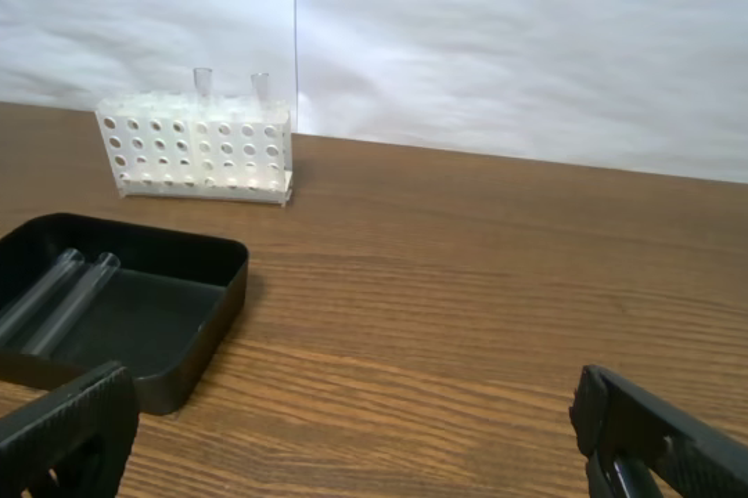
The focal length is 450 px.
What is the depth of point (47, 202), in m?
0.458
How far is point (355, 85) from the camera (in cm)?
57.7
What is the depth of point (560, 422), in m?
0.273
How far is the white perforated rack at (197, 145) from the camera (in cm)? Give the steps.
Physical span: about 18.3 cm
Edges: (100, 129), (290, 139)
Span in pixels = sqrt((290 - 100)^2 + (139 - 129)^2) = 190 px
Depth = focal length * physical span / span in pixels = 450 * 18.3 / 190 = 43.3 cm
